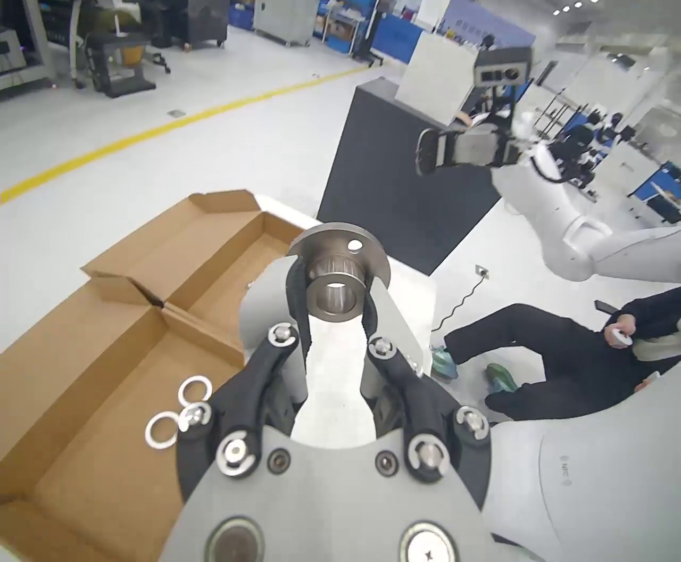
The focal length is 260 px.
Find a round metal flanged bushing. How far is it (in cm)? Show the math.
Position in the image: (341, 256)
Edge pixels: (307, 282), (385, 253)
Span in pixels = √((385 - 307)² + (282 - 253)²) = 83 px
Physical span ≈ 4.2 cm
Depth = focal length · physical span / span in pixels = 260 · 4.2 / 83 = 13.2 cm
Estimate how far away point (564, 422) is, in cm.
36.9
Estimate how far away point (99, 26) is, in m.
1.955
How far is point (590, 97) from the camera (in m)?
4.400
